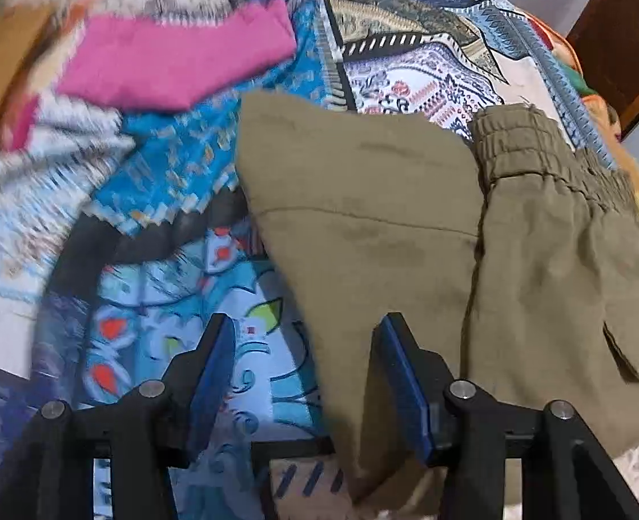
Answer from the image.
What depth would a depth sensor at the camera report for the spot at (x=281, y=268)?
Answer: 12.8 centimetres
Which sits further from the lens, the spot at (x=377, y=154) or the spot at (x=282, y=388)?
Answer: the spot at (x=377, y=154)
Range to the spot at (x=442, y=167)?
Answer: 16.3 centimetres
